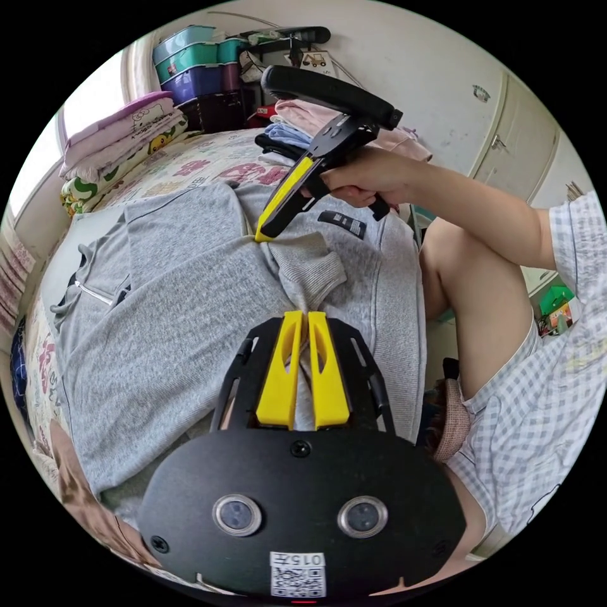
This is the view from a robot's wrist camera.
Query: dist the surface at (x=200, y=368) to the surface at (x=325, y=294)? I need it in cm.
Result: 17.2 centimetres
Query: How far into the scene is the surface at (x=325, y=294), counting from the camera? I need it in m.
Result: 0.213 metres
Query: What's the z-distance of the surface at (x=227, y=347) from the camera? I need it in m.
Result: 0.188 metres
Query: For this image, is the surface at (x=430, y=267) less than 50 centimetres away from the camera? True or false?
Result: True
